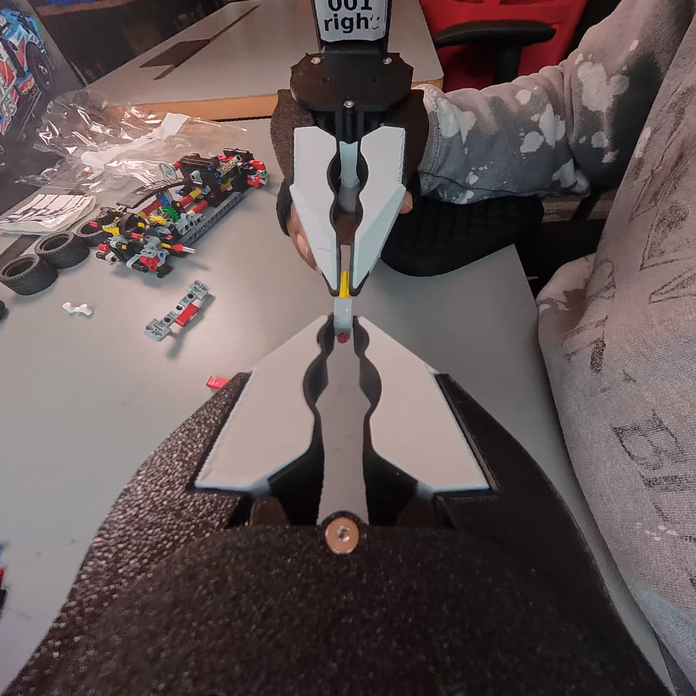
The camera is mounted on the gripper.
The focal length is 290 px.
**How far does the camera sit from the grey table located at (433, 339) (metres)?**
I'd say 0.24 m.

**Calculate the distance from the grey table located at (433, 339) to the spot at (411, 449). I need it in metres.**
Close to 0.18 m.

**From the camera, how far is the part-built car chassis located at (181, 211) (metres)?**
I'd say 0.34 m.

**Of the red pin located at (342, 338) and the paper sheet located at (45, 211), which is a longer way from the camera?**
The paper sheet is farther.

